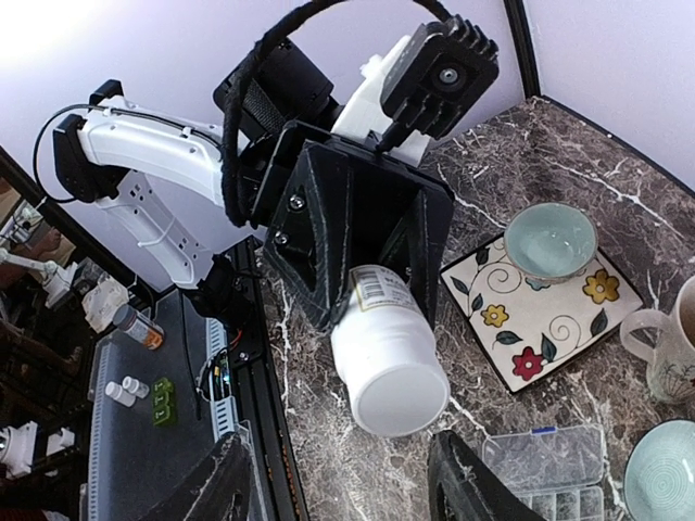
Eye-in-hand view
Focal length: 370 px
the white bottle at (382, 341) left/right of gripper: Right
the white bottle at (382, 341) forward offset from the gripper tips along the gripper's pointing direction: 2.1 cm
